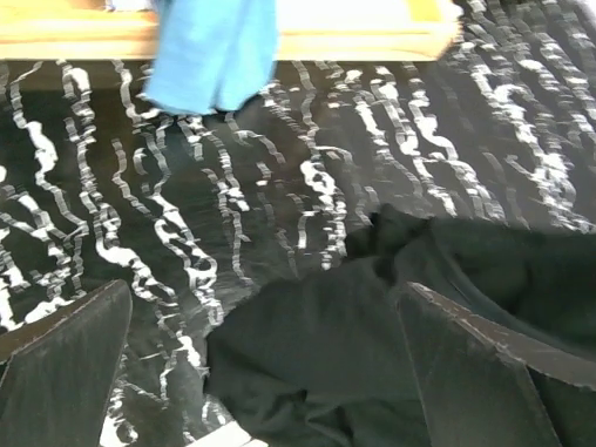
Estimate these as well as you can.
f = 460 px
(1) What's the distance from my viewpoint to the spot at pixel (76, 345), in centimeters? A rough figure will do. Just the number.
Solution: 10
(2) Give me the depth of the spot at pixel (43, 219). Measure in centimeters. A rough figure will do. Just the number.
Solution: 39
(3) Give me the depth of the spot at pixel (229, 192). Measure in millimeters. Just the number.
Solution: 457
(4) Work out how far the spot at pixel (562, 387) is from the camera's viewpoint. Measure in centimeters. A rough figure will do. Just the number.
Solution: 7
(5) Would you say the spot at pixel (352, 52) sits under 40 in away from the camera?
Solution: Yes.
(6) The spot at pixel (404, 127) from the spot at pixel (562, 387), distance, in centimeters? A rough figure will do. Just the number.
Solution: 51
